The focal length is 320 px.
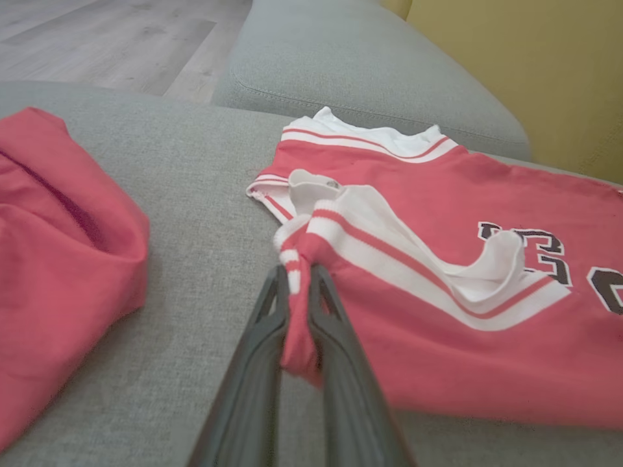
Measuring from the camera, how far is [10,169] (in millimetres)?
129

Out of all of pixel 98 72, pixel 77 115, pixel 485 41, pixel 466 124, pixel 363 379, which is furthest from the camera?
pixel 98 72

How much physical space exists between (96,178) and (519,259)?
0.677ft

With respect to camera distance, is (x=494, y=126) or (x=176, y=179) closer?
(x=176, y=179)

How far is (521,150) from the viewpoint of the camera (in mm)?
566

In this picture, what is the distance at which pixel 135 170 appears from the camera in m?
0.201

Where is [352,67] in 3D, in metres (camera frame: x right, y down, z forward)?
(0.066, -0.275, 0.536)

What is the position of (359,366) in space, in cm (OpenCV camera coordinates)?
(1.0, 2.9, 6.9)

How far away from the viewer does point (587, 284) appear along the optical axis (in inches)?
7.94

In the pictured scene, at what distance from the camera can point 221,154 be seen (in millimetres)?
236

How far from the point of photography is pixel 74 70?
1115mm

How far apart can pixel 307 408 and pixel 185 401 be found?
4.6cm

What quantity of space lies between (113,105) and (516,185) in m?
0.366

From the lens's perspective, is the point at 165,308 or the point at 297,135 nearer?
the point at 165,308

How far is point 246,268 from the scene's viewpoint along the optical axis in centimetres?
16.0

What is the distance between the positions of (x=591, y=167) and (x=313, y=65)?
19.33 inches

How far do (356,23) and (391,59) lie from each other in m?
0.262

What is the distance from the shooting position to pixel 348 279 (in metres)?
0.115

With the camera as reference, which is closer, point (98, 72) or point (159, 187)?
point (159, 187)

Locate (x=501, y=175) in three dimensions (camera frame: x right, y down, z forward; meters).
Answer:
(0.167, -0.051, 0.287)

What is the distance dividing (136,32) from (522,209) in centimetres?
192.3

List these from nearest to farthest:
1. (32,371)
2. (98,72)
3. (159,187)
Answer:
(32,371), (159,187), (98,72)

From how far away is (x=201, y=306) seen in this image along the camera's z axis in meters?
0.140
